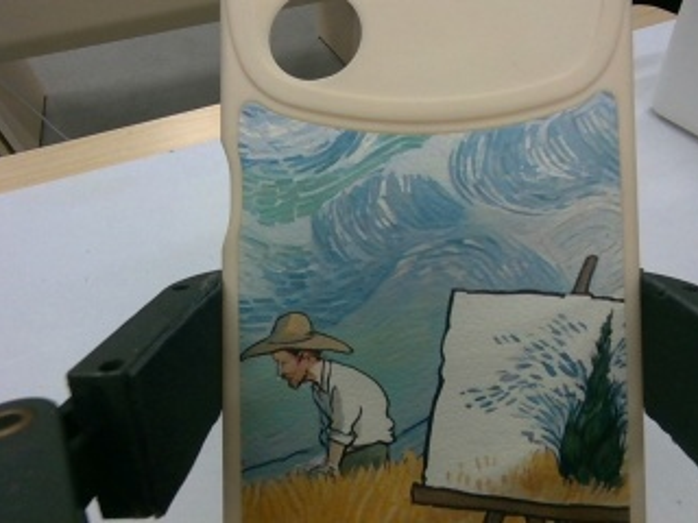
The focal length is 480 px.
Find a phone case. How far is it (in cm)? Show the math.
Location: (435, 382)
Endpoints: (225, 262), (635, 258)
Span in the image = √((635 - 225)² + (262 - 258)²) = 410 px
Real span ≈ 7.0 cm
Distance = focal length · real span / span in the image = 480 · 7.0 / 410 = 8.2 cm
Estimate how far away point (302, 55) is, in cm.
203.5
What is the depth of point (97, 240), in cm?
30.4
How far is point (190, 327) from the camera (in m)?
0.07
